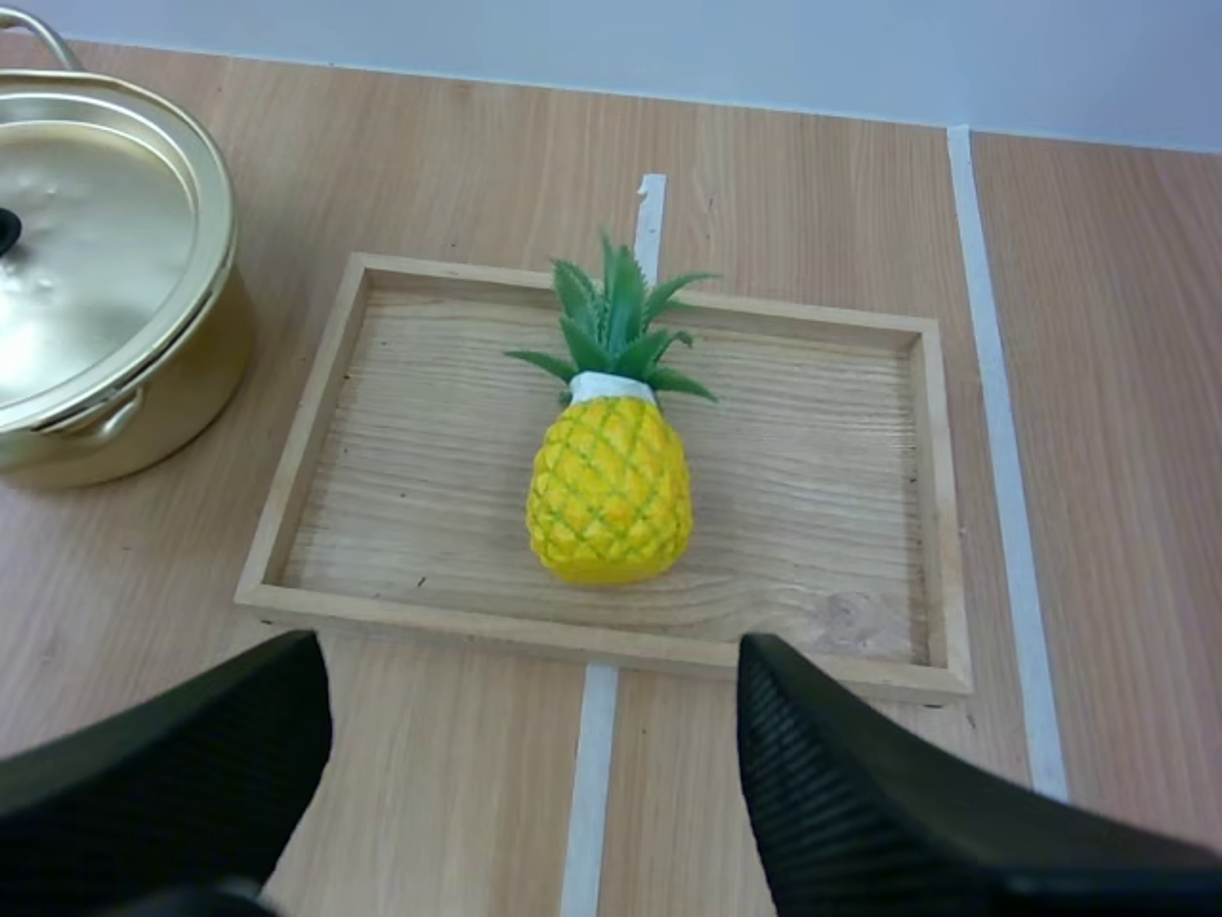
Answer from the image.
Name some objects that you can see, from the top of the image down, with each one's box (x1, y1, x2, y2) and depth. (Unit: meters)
gold metal pot: [0, 8, 252, 487]; 0.257 m
yellow toy pineapple: [508, 237, 716, 585]; 0.238 m
wooden tray: [237, 254, 970, 703]; 0.307 m

